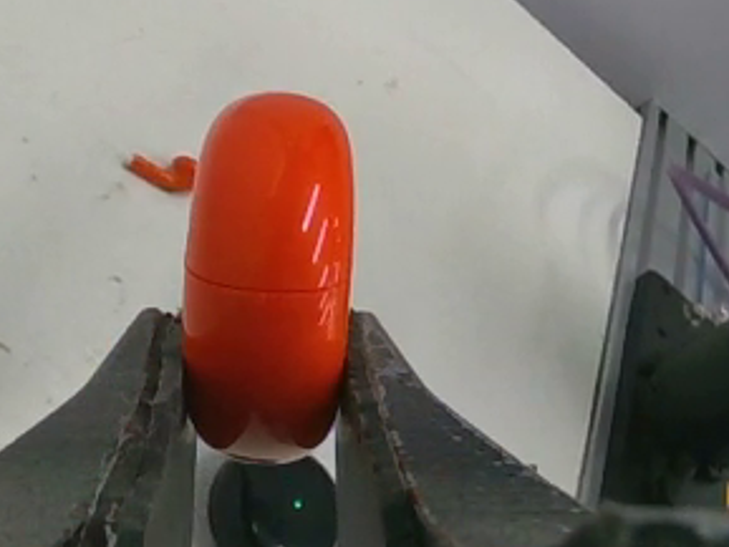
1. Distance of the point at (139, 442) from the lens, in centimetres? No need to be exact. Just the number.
9
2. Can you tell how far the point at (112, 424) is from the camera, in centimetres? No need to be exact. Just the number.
10
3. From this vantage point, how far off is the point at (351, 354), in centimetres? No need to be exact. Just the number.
12
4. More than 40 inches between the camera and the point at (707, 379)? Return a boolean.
false
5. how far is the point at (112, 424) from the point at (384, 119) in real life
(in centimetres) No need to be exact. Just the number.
43
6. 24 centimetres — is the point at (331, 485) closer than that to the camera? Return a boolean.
false
